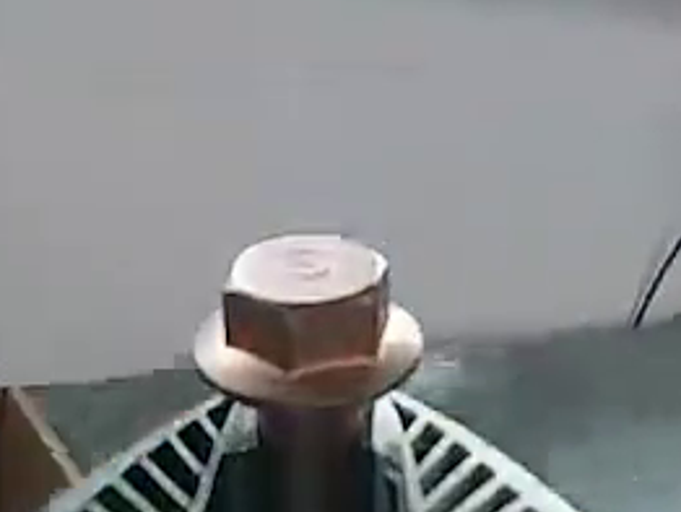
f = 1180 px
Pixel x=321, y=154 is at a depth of 562 mm.
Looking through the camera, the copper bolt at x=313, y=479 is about 112 mm away.
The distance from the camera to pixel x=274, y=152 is 545 mm.
